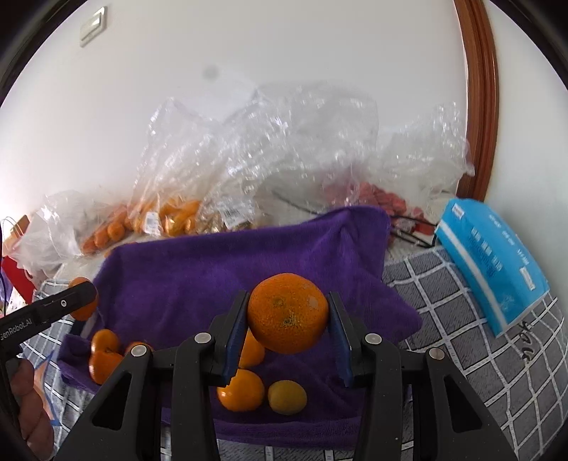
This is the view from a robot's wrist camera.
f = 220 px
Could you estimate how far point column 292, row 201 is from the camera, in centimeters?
27.8 cm
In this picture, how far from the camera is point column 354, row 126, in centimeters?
18.5 cm
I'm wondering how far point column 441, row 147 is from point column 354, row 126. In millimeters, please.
186 mm
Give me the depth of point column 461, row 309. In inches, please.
6.1 in
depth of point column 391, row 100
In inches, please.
11.7 in
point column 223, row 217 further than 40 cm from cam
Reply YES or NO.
NO
